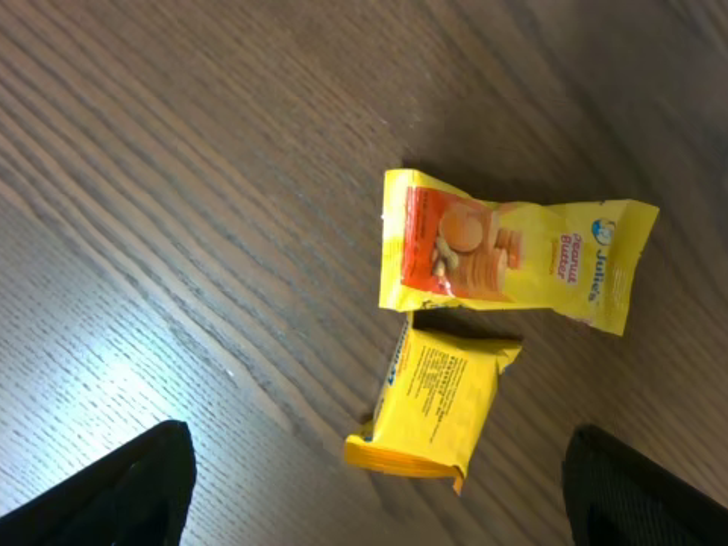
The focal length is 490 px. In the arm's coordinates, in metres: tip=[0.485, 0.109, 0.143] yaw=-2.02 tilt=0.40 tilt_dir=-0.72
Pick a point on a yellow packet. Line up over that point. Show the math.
Yellow packet: at (478, 255)
Spot straight below the gripper: (338, 320)
Error right in the picture ≈ 0.060 m
Error up in the picture ≈ 0.034 m
Picture right, in the arm's axes = (cos(yaw), sin(yaw)) = (cos(-2.02), sin(-2.02)) = (-0.434, -0.901)
Picture up, in the arm's axes = (-sin(yaw), cos(yaw)) = (0.901, -0.434)
Move = error right × picture right + error up × picture up = 0.060 × (-0.434, -0.901) + 0.034 × (0.901, -0.434) = (0.005, -0.069) m
Goal = tip + move = (0.485, 0.109) + (0.005, -0.069) = (0.490, 0.040) m
Distance to move = √(0.005² + (-0.069)²) = 0.069 m
Lined up before moving (within 0.02 m)? 0.069 ≥ 0.02, so no
